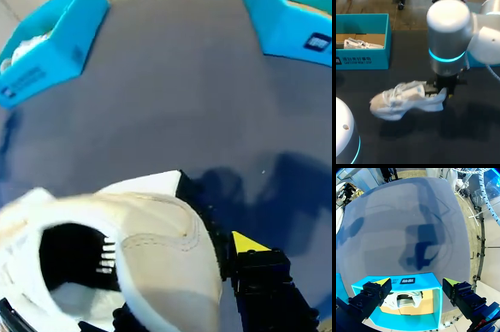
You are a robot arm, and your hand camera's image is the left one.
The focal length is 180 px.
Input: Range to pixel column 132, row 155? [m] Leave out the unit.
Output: 0.303
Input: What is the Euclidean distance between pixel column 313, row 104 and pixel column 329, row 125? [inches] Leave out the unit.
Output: 2.2
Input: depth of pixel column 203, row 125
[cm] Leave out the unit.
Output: 28.6
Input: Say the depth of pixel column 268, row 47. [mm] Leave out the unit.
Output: 258
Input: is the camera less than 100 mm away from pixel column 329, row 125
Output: no
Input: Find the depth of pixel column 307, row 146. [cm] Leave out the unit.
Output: 24.7
